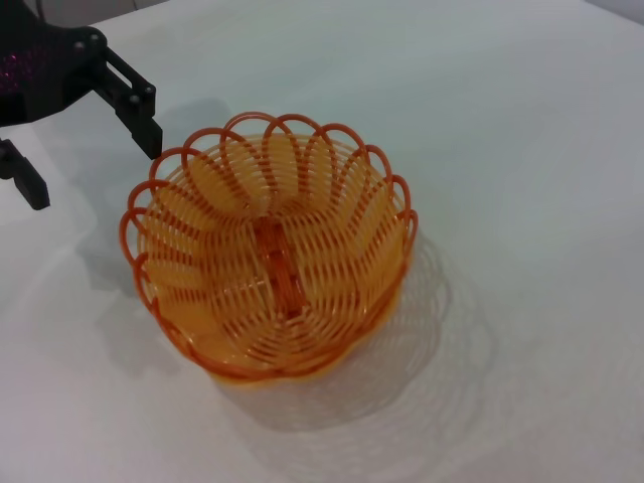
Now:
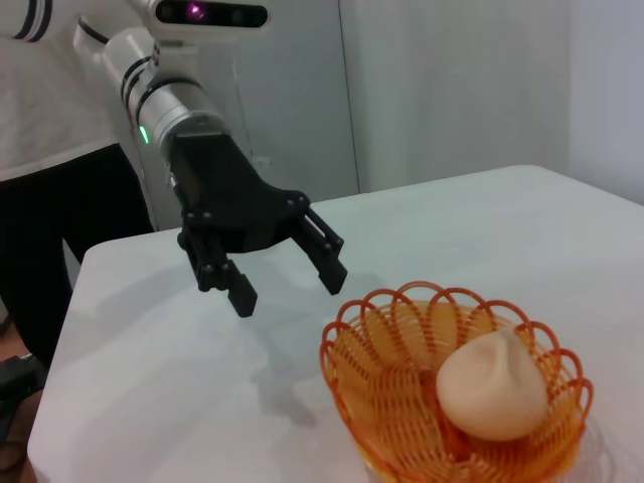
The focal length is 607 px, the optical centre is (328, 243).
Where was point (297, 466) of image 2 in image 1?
[127, 342]
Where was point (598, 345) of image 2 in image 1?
[454, 156]
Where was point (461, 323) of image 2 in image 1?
[300, 155]
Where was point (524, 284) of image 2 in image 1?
[386, 90]
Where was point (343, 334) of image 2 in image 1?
[160, 193]
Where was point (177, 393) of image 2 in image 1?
out of view
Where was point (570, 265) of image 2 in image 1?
[437, 60]
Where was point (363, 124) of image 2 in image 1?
out of view
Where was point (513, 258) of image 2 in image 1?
[378, 58]
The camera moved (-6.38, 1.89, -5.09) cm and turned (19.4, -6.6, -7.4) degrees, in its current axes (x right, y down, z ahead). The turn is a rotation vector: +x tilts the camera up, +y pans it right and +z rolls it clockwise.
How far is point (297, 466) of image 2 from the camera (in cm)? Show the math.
In image 1: (127, 342)
Lens distortion: small
Corrected for the turn = (127, 342) rotated by (-19.4, 6.6, 7.4) degrees = (159, 540)
Disparity in x = 159 - 297 = -138 px
Pixels from centre = 159 - 328 = -169 px
Depth = (focal length * move right - pixels from centre * move ahead) / disparity = (607 * (-6.38) - (-169) * (-5.09)) / (-138) = (-3872.66 - 860.21) / (-138) = -4732.87 / (-138) = 34.3 cm
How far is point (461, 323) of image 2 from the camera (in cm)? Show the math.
In image 1: (300, 155)
Lens distortion: small
Corrected for the turn = (300, 155) rotated by (-19.4, 6.6, 7.4) degrees = (369, 364)
Disparity in x = 369 - 461 = -92 px
Pixels from centre = 369 - 328 = 41 px
Depth = (focal length * move right - pixels from centre * move ahead) / disparity = (607 * (-6.38) - 41 * (-5.09)) / (-92) = (-3872.66 - (-208.69)) / (-92) = -3663.97 / (-92) = 39.8 cm
